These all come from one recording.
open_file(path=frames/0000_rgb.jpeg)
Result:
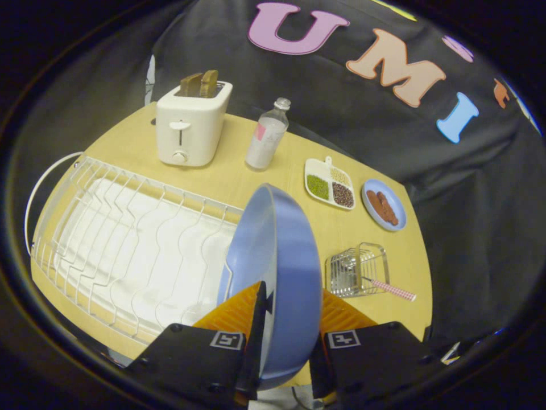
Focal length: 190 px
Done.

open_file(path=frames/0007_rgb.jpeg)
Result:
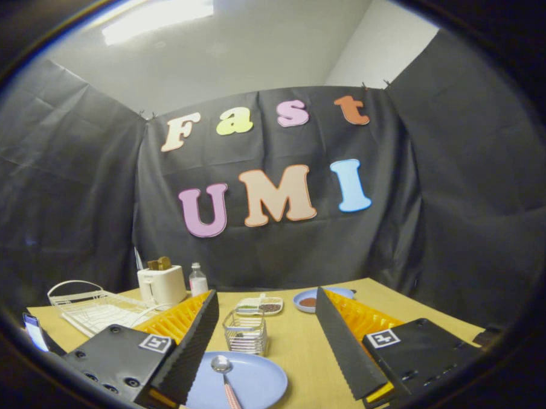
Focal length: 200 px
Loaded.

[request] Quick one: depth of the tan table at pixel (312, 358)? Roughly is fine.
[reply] From the lens, the tan table at pixel (312, 358) is about 25 cm away.
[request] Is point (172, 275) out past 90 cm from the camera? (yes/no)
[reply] No.
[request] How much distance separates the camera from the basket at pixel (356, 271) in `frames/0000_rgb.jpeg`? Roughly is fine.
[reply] The basket at pixel (356, 271) in `frames/0000_rgb.jpeg` lies at roughly 24 cm from the camera.
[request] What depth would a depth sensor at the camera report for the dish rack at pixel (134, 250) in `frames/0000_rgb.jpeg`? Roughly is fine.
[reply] The z-distance from the camera to the dish rack at pixel (134, 250) in `frames/0000_rgb.jpeg` is 23 cm.
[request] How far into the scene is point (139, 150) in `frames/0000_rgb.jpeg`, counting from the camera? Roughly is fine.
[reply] The image puts point (139, 150) in `frames/0000_rgb.jpeg` at a depth of 34 cm.
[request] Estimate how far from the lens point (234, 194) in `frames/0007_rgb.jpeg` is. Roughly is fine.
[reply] From the lens, point (234, 194) in `frames/0007_rgb.jpeg` is about 102 cm away.
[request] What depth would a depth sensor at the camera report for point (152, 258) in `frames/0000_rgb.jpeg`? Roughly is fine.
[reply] The camera is separated from point (152, 258) in `frames/0000_rgb.jpeg` by 23 cm.
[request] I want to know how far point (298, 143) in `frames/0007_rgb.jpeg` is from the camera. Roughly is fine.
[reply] The depth of point (298, 143) in `frames/0007_rgb.jpeg` is 104 cm.
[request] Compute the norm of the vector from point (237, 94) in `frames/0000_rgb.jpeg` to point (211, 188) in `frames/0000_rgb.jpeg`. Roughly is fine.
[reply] distance from point (237, 94) in `frames/0000_rgb.jpeg` to point (211, 188) in `frames/0000_rgb.jpeg` is roughly 52 cm
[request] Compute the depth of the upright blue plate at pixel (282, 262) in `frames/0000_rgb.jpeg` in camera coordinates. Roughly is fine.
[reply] The distance between the lens and the upright blue plate at pixel (282, 262) in `frames/0000_rgb.jpeg` is 9 cm.
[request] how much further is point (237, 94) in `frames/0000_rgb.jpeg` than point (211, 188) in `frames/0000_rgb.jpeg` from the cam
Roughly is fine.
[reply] Relative to the camera, point (237, 94) in `frames/0000_rgb.jpeg` is deeper than point (211, 188) in `frames/0000_rgb.jpeg` by 25 cm.
